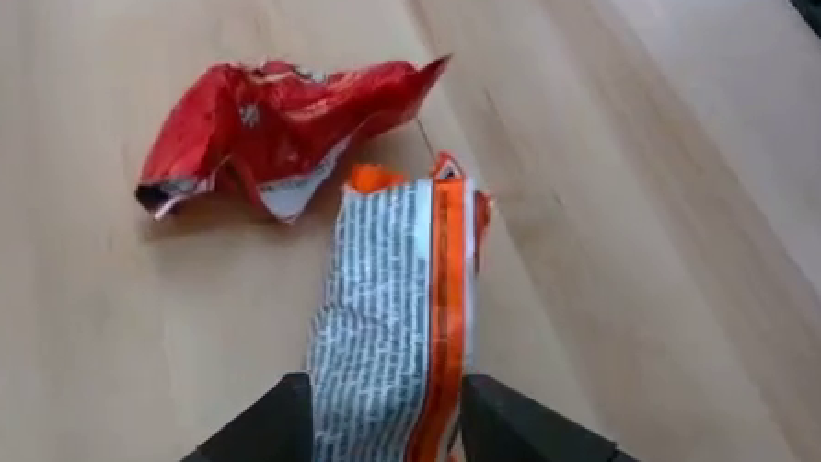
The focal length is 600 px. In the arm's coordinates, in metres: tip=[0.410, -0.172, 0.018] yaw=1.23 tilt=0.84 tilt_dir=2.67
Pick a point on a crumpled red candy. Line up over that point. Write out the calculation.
Crumpled red candy: at (275, 127)
Where the gripper would land: (389, 398)
Error right in the picture ≈ -0.024 m
Error up in the picture ≈ 0.061 m
Picture right, in the arm's axes = (cos(yaw), sin(yaw)) = (cos(1.23), sin(1.23)) = (0.334, 0.942)
Picture up, in the arm's axes = (-sin(yaw), cos(yaw)) = (-0.942, 0.334)
Move = error right × picture right + error up × picture up = -0.024 × (0.334, 0.942) + 0.061 × (-0.942, 0.334) = (-0.065, -0.002) m
Goal = tip + move = (0.410, -0.172) + (-0.065, -0.002) = (0.345, -0.174) m
Length of the move = √((-0.065)² + (-0.002)²) = 0.065 m
Lined up before the move (within 0.02 m)? 0.065 ≥ 0.02, so no
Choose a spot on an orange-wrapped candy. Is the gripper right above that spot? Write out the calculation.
Orange-wrapped candy: at (389, 317)
Where the gripper would land: (389, 398)
Error right in the picture ≈ -0.001 m
Error up in the picture ≈ 0.015 m
Picture right, in the arm's axes = (cos(yaw), sin(yaw)) = (cos(1.23), sin(1.23)) = (0.334, 0.942)
Picture up, in the arm's axes = (-sin(yaw), cos(yaw)) = (-0.942, 0.334)
Move = error right × picture right + error up × picture up = -0.001 × (0.334, 0.942) + 0.015 × (-0.942, 0.334) = (-0.014, 0.004) m
Goal = tip + move = (0.410, -0.172) + (-0.014, 0.004) = (0.396, -0.168) m
Length of the move = √((-0.014)² + 0.004²) = 0.015 m
Lined up (within 0.02 m)? 0.015 < 0.02, so yes
